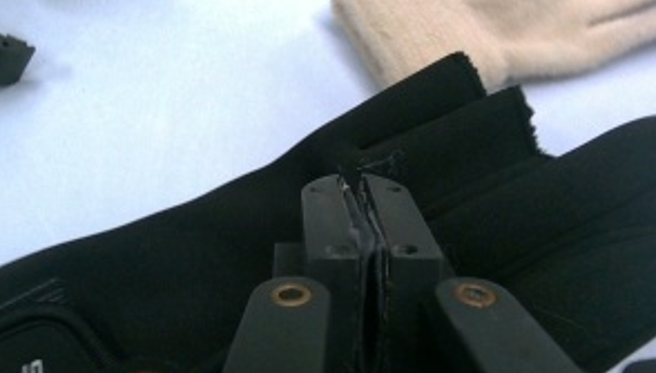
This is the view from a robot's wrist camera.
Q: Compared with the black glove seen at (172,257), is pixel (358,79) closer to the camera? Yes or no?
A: no
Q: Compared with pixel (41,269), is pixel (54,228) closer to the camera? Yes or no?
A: no
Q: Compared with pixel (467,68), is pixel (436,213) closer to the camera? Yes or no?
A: yes
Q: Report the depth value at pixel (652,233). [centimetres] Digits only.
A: 15
